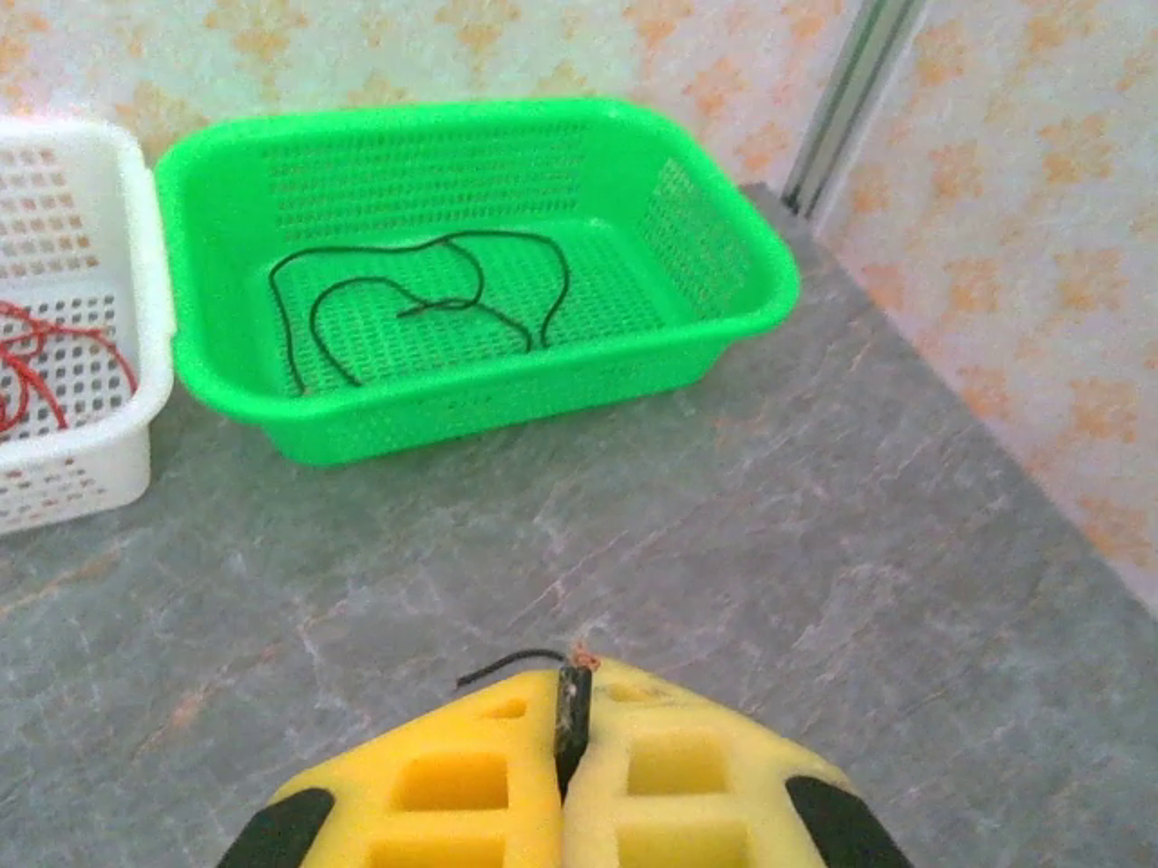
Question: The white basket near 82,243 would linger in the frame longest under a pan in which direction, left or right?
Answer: Left

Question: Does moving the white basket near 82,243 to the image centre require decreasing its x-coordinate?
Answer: No

